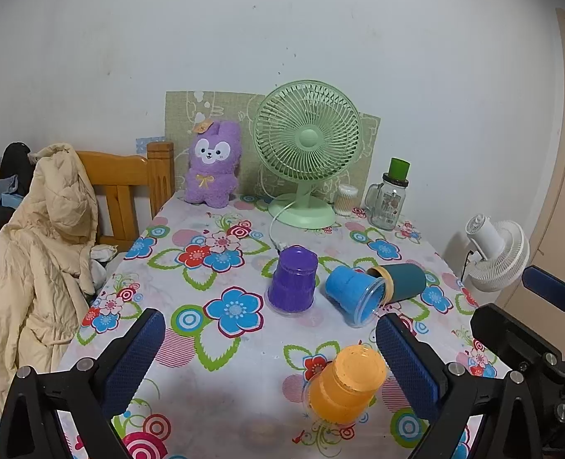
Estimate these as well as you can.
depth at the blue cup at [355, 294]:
33.0 cm
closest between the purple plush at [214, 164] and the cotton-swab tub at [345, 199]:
The purple plush
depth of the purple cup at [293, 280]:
32.7 cm
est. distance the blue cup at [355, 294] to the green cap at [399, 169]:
40.4 cm
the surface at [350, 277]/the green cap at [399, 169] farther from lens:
The green cap at [399, 169]
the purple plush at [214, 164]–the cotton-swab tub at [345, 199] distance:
35.5 cm
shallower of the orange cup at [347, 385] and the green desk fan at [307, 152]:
The orange cup
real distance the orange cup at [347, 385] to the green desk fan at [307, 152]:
40.5 cm
